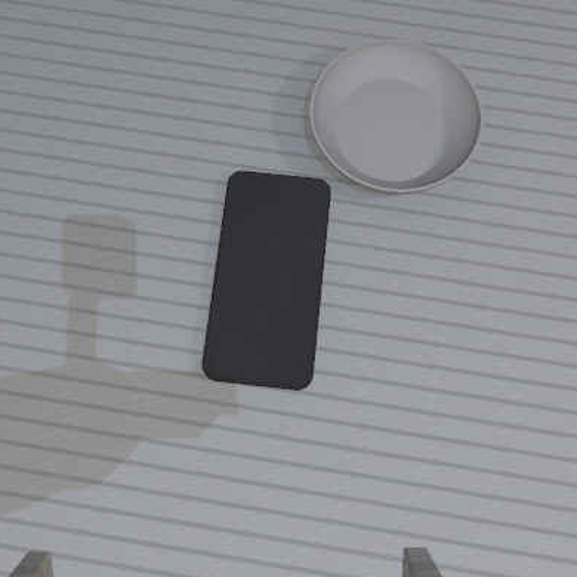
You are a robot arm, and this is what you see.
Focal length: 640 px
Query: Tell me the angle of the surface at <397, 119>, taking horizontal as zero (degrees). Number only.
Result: 0
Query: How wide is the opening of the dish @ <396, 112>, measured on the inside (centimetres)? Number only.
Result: 11.7
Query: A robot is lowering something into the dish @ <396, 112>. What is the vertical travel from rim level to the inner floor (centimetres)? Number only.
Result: 2.0
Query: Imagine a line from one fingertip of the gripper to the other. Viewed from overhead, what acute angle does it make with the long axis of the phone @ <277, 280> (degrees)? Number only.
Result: 83
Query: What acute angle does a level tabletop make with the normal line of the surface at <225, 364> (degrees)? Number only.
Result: 90
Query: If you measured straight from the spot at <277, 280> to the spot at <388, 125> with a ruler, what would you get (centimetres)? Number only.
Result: 14.6
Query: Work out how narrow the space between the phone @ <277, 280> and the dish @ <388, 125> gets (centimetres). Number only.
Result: 1.1
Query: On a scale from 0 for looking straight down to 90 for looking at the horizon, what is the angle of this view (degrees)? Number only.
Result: 19
